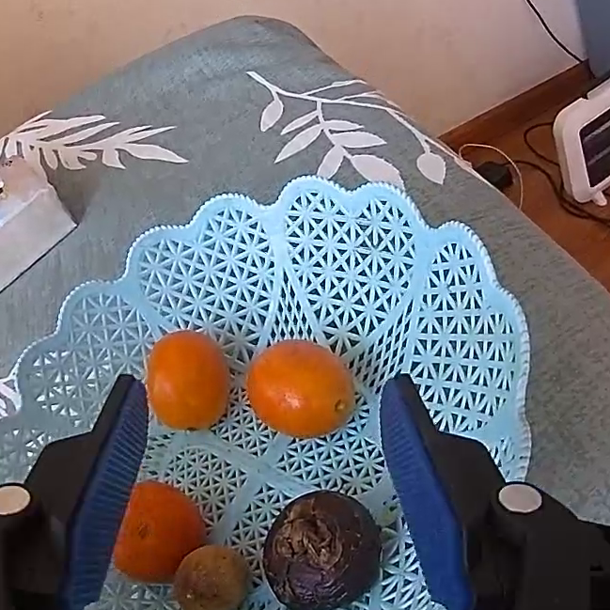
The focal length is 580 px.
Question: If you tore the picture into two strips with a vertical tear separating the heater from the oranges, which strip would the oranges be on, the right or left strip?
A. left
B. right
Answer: A. left

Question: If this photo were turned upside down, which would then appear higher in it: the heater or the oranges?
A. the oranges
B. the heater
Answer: A. the oranges

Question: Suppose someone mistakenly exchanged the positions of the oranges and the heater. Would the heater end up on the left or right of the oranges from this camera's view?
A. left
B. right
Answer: A. left

